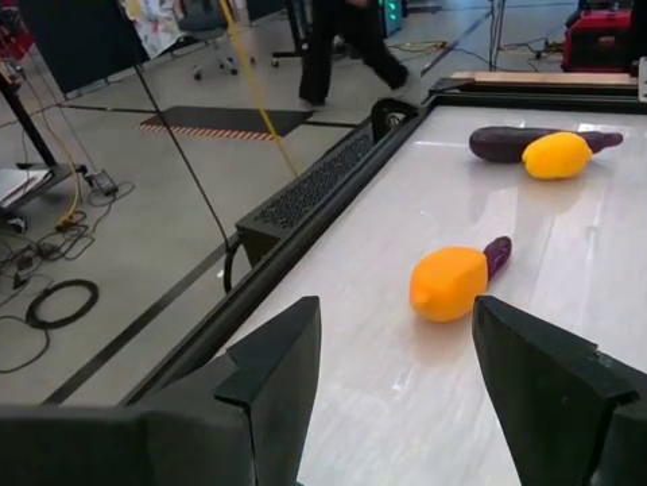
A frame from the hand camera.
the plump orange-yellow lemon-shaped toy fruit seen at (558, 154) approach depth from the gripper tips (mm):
373
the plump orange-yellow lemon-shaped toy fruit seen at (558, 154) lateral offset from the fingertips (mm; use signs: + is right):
201
